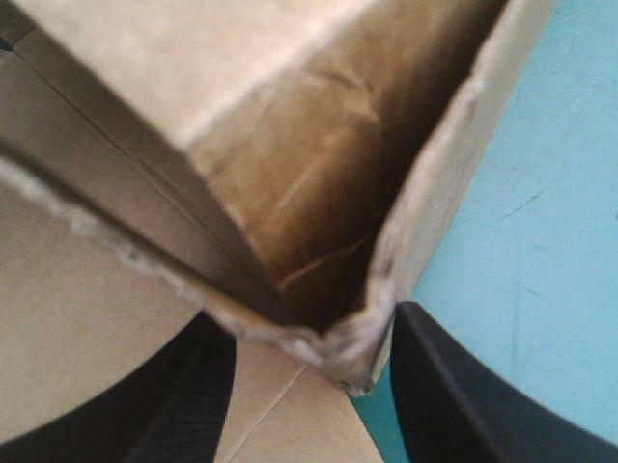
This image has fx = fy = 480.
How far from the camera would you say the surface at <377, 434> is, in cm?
21.1 centimetres
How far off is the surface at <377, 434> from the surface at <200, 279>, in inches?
4.3 inches
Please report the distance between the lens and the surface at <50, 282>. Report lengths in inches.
9.6 inches
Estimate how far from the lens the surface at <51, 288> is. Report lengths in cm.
24.4 centimetres
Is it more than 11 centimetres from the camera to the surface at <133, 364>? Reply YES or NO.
YES
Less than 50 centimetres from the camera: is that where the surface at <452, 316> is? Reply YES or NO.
YES
